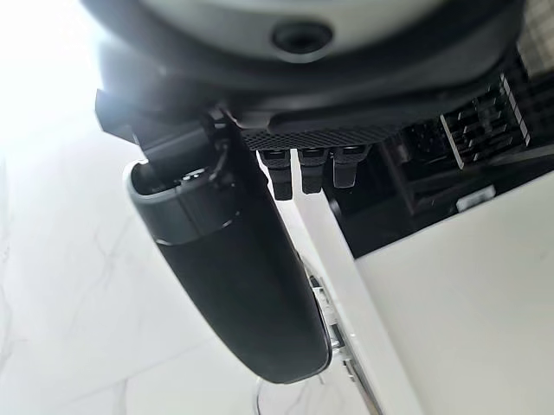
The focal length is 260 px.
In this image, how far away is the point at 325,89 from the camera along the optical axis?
0.049 metres

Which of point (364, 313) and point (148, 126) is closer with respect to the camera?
point (148, 126)

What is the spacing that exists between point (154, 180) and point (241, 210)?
0.021 meters

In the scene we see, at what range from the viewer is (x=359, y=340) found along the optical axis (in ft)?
1.039

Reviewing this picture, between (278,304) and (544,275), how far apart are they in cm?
49.3

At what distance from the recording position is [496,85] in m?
0.363

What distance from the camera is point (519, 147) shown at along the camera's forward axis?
1.158 ft

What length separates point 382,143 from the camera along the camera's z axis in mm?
366

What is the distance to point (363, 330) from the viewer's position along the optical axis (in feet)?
1.048

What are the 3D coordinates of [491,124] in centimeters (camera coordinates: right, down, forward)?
(30.2, -12.9, 36.7)

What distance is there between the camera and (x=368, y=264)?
362mm

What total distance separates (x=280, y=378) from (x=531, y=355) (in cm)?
48.8

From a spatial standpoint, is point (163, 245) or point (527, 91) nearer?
point (163, 245)

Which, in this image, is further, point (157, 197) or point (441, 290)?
point (441, 290)

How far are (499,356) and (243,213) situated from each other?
19.35 inches

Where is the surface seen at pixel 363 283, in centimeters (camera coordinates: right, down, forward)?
(11.8, 9.2, 35.9)

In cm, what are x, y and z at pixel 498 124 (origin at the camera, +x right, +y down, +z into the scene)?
(31.1, -12.9, 36.5)

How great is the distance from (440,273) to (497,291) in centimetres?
8.9

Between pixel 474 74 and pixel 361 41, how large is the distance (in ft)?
0.078

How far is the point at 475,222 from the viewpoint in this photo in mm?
370

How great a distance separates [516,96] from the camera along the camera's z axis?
1.190 feet
